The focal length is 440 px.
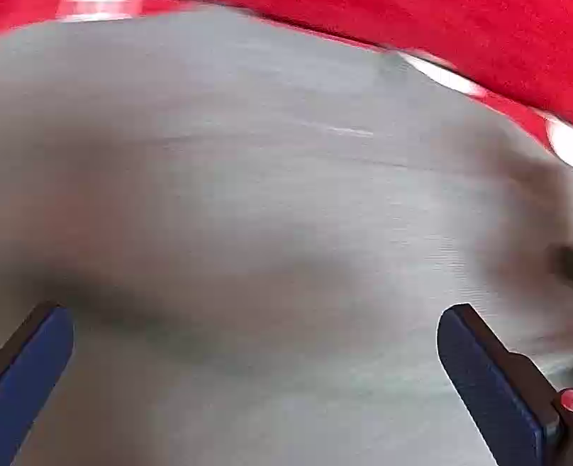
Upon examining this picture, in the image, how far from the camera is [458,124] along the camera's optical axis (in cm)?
28.0

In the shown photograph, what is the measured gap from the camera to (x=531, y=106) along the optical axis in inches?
13.05

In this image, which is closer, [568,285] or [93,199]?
[93,199]

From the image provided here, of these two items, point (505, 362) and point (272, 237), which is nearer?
point (505, 362)

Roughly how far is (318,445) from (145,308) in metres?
0.086

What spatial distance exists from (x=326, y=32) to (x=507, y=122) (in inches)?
6.27

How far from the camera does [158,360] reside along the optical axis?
15.2 cm

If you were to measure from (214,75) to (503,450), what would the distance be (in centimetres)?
21.2

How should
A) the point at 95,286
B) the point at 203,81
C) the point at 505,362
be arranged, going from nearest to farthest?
the point at 505,362 < the point at 95,286 < the point at 203,81

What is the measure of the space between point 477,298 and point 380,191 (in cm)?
8.0

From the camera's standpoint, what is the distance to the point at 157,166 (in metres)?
0.186

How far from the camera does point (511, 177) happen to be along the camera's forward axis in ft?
0.913

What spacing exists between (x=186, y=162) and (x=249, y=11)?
0.130 metres

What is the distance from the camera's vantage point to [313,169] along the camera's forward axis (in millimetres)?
216

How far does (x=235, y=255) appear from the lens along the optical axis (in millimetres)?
181

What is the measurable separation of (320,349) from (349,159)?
0.102 meters

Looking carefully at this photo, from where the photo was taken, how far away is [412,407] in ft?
0.590

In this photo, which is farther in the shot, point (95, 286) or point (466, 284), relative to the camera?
point (466, 284)

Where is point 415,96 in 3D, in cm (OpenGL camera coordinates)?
(8.8, 9.0, -27.7)

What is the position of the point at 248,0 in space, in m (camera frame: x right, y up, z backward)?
(-0.023, 0.150, -0.255)

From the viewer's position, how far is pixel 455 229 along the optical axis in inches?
9.30

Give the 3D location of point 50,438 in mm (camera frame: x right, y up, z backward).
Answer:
(-81, -76, -127)

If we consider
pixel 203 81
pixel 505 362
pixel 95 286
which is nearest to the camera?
pixel 505 362
